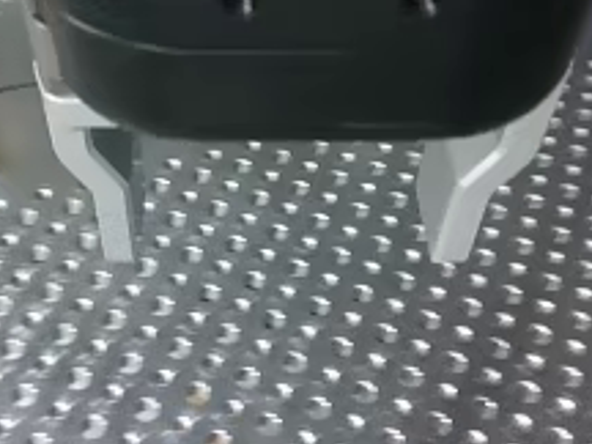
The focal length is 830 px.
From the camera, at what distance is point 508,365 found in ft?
1.107

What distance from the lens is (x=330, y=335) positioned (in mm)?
334

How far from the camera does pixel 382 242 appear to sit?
1.207 ft

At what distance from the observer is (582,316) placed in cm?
36.0

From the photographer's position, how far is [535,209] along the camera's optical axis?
0.392 meters

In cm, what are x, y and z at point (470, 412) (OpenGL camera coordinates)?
(6.5, -7.2, -32.2)

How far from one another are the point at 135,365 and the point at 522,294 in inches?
6.44

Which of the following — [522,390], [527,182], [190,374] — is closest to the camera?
[190,374]

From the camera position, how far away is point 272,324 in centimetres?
33.8

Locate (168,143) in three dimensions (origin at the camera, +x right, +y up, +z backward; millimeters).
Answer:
(-59, 36, -382)

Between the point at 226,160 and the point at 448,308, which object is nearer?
the point at 448,308

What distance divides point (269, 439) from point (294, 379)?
0.087ft

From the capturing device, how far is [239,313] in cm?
33.3

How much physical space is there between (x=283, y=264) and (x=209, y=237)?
0.034m

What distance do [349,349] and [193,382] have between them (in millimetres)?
64

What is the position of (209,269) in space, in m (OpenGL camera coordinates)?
(-0.036, -0.020, -0.343)

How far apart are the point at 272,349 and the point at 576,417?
0.384 ft

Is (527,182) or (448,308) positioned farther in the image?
(527,182)

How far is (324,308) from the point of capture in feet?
1.128

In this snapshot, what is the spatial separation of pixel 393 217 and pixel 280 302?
0.232 ft

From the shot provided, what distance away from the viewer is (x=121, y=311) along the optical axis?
1.066ft

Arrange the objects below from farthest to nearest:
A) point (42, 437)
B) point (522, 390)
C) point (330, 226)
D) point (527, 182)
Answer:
point (527, 182), point (330, 226), point (522, 390), point (42, 437)

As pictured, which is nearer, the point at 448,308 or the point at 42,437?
the point at 42,437
